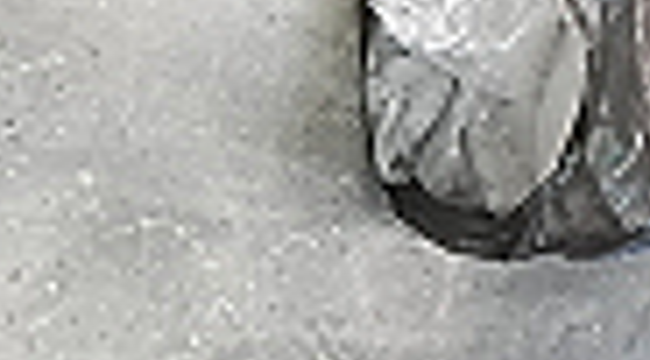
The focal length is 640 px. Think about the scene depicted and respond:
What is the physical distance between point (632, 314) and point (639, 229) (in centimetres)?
28.8

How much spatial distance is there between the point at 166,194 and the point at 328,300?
14.3 centimetres

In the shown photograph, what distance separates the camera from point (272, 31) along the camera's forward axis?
0.492m

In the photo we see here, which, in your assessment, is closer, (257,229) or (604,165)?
(604,165)

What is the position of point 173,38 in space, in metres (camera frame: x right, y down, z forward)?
(-0.106, -0.101, 0.472)

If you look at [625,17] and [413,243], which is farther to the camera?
[413,243]

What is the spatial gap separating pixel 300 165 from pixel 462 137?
12.8cm

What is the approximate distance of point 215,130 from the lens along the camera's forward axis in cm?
47.8

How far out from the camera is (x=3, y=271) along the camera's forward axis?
0.439 metres

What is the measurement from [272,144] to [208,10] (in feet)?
0.353

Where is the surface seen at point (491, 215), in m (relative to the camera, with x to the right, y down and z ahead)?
(0.105, 0.023, 0.397)

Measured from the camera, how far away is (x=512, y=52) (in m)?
0.346

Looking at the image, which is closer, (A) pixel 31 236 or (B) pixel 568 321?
(A) pixel 31 236

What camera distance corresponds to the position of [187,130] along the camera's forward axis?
47.2 centimetres

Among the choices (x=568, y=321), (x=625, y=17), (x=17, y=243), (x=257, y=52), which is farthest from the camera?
(x=568, y=321)

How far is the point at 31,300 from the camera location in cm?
44.4

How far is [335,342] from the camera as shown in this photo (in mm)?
499

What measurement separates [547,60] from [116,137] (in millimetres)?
290

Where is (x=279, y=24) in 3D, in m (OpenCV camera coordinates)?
(-0.034, -0.118, 0.494)

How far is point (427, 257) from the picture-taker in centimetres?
52.3

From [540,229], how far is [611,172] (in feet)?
0.161

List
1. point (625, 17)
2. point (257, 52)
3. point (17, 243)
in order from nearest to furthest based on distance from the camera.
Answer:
1. point (625, 17)
2. point (17, 243)
3. point (257, 52)

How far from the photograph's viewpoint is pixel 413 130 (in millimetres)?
463
